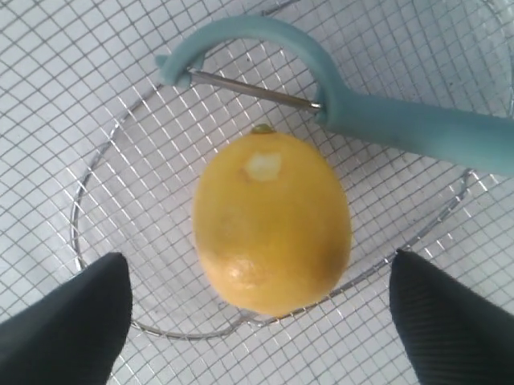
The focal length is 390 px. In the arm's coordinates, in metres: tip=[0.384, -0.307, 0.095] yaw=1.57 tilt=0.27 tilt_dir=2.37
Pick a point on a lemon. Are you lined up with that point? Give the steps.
Lemon: pixel (271, 228)
Going straight down, the gripper lands at: (260, 278)
Error right in the picture ≈ 0.003 m
Error up in the picture ≈ 0.016 m
Picture right, in the arm's axes = (cos(yaw), sin(yaw)) = (cos(1.57), sin(1.57)) = (0.001, 1.000)
Picture up, in the arm's axes = (-sin(yaw), cos(yaw)) = (-1.000, 0.001)
Move = error right × picture right + error up × picture up = 0.003 × (0.001, 1.000) + 0.016 × (-1.000, 0.001) = (-0.016, 0.003) m
Target = tip + move = (0.384, -0.307) + (-0.016, 0.003) = (0.368, -0.304) m
Length of the move = √((-0.016)² + 0.003²) = 0.016 m
Lined up (within 0.02 m)? 0.016 < 0.02, so yes
